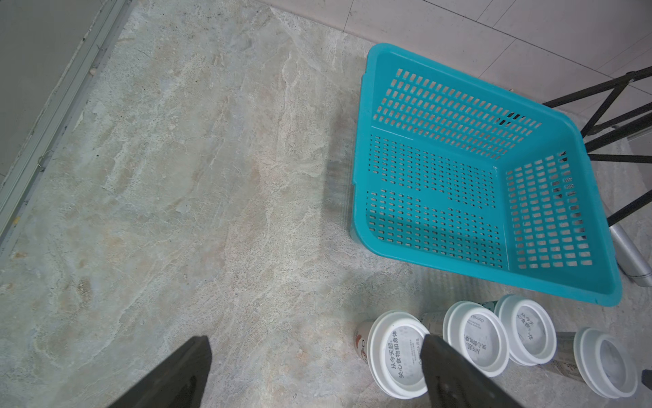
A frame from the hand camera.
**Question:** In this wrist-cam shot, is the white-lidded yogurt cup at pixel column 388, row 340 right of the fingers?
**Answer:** yes

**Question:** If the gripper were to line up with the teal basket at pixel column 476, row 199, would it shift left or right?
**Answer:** Right, that's it.

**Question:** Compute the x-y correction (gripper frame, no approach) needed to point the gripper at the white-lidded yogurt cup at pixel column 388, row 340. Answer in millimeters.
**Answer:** Shift 69 mm right and 118 mm down.

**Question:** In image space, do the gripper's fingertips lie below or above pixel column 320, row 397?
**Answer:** The gripper's fingertips appear above pixel column 320, row 397 in the photo.

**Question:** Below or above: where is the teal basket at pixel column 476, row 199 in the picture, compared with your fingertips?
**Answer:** The teal basket at pixel column 476, row 199 appears above the fingertips in the picture.

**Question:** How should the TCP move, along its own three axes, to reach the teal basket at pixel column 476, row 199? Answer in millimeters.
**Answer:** Go 271 mm right, 68 mm down and 294 mm forward.

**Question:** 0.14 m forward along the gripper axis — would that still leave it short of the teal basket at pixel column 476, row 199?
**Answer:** yes

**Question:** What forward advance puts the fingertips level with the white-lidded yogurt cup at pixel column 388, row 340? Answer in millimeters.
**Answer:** Around 84 mm forward.

